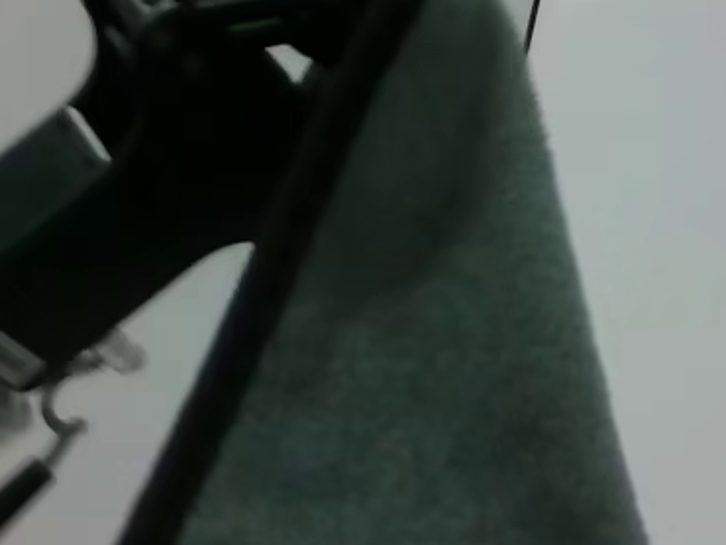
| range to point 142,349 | 689 mm. |
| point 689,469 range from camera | 591 mm. |
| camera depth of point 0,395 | 271 mm. |
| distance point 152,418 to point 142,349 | 41 mm. |
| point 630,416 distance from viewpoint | 629 mm. |
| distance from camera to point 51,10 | 665 mm. |
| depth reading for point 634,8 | 723 mm. |
